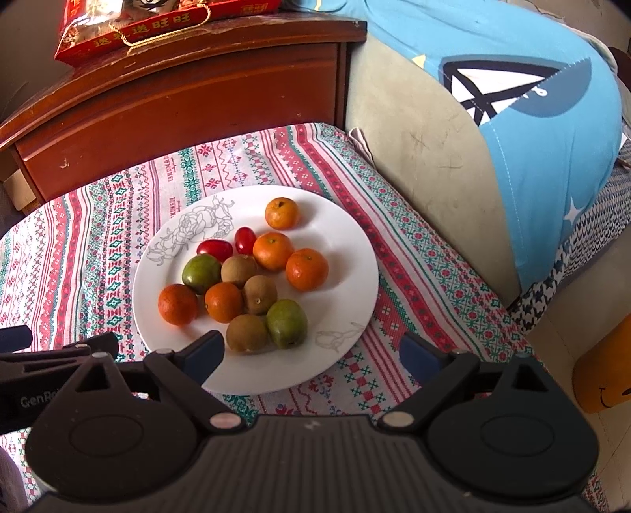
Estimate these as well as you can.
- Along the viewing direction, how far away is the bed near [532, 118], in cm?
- Its depth is about 14.4 centimeters.
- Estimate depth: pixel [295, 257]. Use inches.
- It's roughly 8.7 inches from the lens.
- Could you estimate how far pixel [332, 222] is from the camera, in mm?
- The depth is 267 millimeters.
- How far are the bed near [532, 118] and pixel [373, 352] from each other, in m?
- Straight line: 0.209 meters.
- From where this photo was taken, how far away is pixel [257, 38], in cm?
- 24.3 centimeters.
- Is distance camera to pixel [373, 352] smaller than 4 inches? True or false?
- False.
